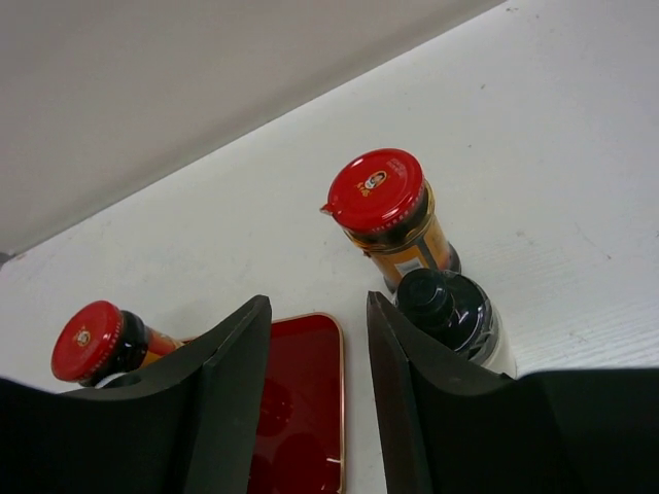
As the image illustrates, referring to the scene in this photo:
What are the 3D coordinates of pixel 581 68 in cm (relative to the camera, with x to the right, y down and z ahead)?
(25.6, -18.7, 41.0)

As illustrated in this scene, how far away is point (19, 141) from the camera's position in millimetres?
620

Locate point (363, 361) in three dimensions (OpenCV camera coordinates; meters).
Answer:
(0.028, 0.096, 0.349)

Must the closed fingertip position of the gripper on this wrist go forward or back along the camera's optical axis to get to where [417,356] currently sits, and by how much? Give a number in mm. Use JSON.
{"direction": "back", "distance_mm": 63}

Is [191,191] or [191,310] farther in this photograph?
[191,191]

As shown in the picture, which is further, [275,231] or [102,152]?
[102,152]

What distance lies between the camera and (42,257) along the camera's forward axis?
0.727 m

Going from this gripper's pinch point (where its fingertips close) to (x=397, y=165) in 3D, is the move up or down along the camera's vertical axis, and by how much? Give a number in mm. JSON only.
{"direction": "up", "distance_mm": 75}

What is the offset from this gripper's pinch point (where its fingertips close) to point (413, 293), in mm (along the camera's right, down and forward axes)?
(46, 2, 52)

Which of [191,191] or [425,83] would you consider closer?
[425,83]

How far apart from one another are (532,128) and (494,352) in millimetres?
271

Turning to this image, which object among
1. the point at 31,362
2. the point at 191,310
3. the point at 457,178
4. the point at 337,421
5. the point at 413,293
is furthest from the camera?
the point at 31,362

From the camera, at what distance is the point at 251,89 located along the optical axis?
0.608m

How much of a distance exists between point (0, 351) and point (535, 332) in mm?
748

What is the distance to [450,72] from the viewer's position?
1.621 feet

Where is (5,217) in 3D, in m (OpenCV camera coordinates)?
(-0.607, -0.061, 0.746)

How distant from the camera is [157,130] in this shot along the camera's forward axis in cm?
64.3

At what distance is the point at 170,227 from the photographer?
1.935 feet

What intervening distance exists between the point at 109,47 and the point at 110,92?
2.69 inches

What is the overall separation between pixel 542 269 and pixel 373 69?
384 millimetres

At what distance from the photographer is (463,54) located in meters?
0.502

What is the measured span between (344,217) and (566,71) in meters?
0.327

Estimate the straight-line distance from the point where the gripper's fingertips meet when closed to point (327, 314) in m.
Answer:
0.220

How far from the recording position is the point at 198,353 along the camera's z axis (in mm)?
90

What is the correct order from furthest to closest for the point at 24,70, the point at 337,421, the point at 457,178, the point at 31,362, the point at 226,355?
the point at 31,362, the point at 24,70, the point at 457,178, the point at 337,421, the point at 226,355

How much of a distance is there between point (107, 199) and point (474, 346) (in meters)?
0.736

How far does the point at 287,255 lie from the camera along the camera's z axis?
45.5 cm
